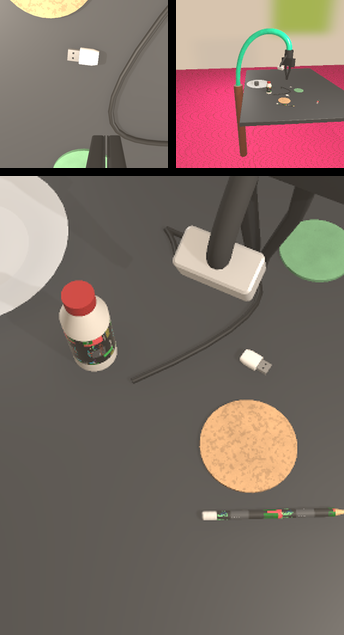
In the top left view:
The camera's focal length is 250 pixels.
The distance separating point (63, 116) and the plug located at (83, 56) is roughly 3 inches.
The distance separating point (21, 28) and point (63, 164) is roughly 7 inches.
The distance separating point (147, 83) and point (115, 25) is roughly 3 inches.
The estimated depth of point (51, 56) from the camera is 10 inches.
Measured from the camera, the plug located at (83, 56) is 10 inches away.
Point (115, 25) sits 10 inches from the camera.
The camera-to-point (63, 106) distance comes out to 11 inches.
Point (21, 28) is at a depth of 10 inches.
